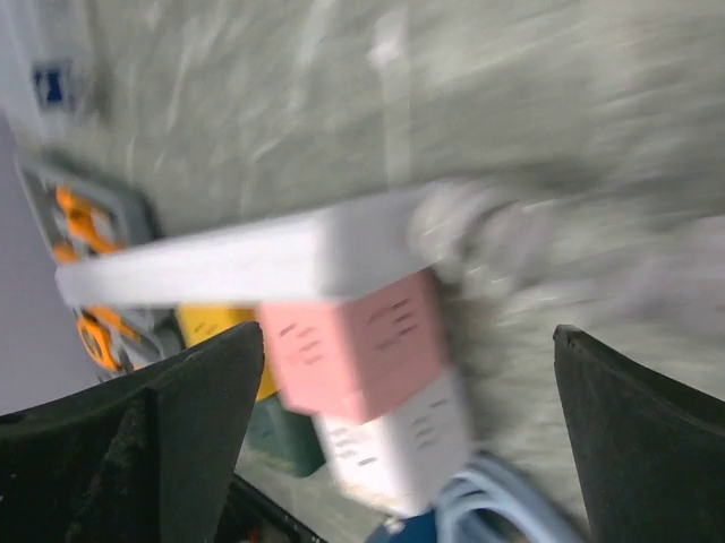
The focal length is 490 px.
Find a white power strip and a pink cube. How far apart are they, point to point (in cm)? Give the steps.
White power strip: pixel (398, 455), depth ≈ 22.7 cm
Pink cube: pixel (358, 351), depth ≈ 21.0 cm
Offset across the image ≈ 5.4 cm
Depth offset = 22.7 − 21.0 = 1.7 cm
Distance = √(offset across the image² + depth offset²) = √(5.4² + 1.7²) = 5.7 cm
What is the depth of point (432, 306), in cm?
24.8
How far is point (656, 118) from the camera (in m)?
0.158
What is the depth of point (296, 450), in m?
0.288
